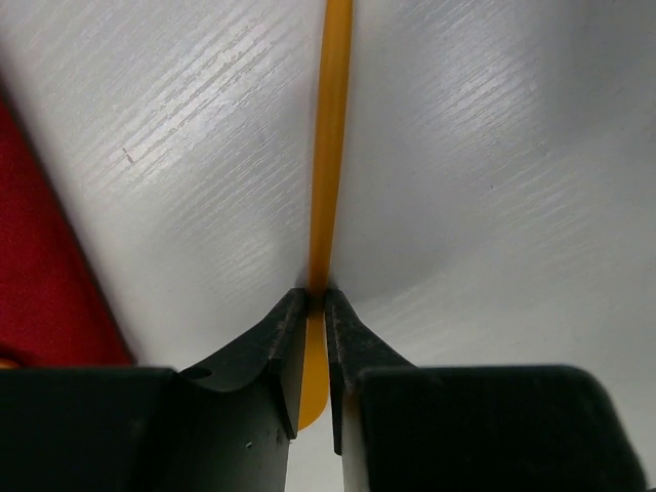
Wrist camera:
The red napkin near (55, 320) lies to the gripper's left.
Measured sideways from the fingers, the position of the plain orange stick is 8 mm to the right.
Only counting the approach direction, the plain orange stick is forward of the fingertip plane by 26 mm.
